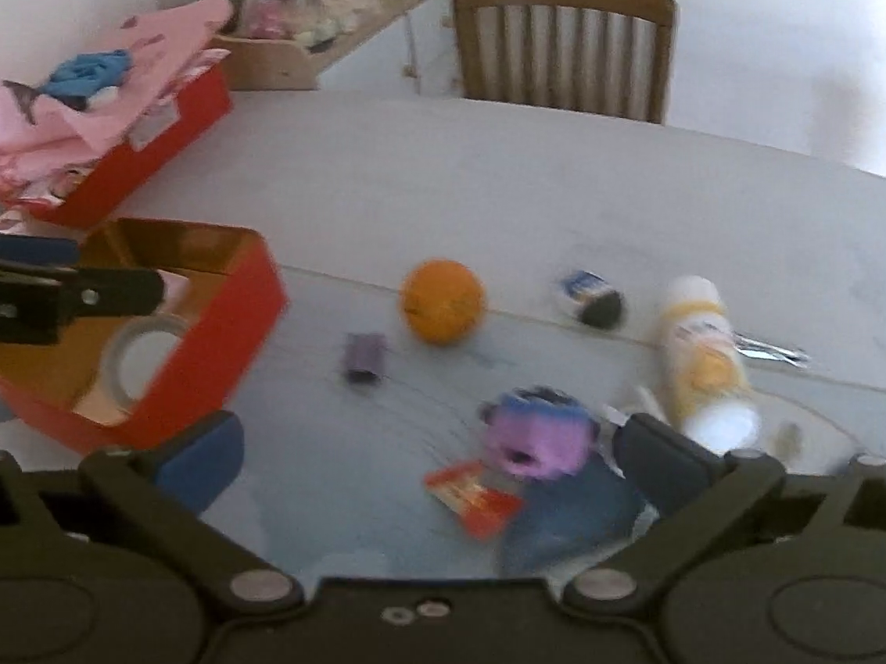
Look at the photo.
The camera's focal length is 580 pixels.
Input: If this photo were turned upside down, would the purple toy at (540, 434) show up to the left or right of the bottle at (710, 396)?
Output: right
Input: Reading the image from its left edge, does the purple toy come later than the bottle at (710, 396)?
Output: no
